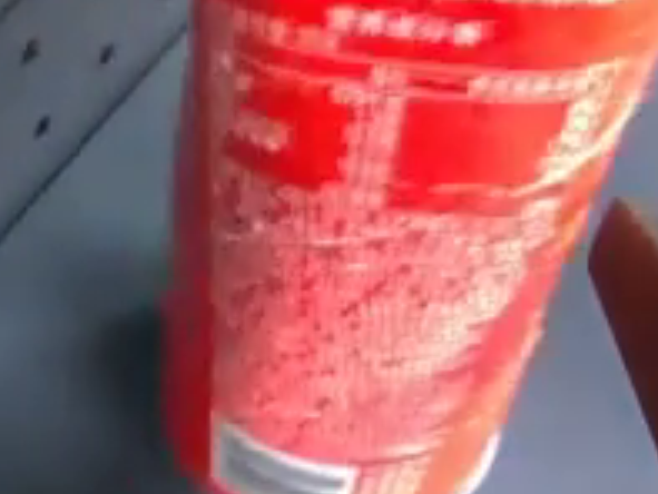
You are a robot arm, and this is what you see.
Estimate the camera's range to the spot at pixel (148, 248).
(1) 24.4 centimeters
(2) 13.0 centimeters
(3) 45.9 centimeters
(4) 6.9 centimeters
(1)
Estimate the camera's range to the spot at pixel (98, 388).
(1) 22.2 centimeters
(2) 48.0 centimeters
(1)
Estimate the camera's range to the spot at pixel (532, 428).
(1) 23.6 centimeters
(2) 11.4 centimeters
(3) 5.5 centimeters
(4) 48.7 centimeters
(1)
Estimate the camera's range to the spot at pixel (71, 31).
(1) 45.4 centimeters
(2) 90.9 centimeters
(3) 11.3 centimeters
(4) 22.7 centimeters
(4)
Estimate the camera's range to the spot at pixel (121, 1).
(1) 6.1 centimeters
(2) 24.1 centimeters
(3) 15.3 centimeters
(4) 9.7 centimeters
(2)
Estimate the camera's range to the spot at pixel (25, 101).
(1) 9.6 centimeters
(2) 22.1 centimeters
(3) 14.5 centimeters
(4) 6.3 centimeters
(2)
